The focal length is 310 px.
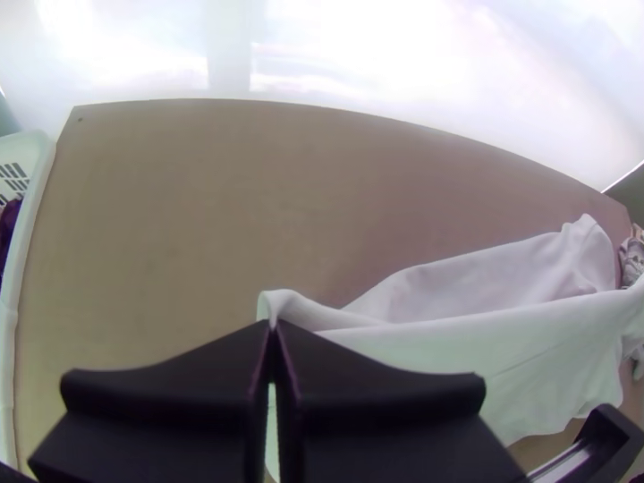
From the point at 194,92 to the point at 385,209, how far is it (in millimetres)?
485

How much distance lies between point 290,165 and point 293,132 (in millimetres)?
45

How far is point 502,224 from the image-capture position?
34.5 centimetres

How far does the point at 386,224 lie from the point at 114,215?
0.875ft

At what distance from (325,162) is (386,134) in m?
0.09

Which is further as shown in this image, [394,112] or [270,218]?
[394,112]

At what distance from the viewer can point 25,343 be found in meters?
0.18

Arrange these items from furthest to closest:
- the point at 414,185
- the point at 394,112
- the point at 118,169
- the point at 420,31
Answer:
the point at 394,112
the point at 420,31
the point at 414,185
the point at 118,169

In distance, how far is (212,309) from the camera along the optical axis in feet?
0.78

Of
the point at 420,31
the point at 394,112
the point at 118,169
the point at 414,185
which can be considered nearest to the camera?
the point at 118,169

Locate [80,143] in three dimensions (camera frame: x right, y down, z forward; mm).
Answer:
(-271, -118, 262)

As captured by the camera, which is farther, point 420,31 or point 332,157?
point 420,31

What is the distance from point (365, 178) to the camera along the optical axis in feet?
1.04

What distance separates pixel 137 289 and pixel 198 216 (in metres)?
0.09

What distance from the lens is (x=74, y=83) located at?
438 mm

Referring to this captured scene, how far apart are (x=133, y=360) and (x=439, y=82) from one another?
668 millimetres

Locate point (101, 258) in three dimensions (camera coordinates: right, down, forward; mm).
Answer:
(-199, 15, 229)

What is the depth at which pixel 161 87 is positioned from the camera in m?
0.52

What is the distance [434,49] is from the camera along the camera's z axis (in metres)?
0.47

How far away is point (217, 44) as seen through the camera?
44.9 centimetres

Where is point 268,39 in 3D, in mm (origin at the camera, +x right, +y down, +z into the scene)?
(-79, -357, 455)

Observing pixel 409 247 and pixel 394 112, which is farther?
pixel 394 112

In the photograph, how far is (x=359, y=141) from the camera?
335mm
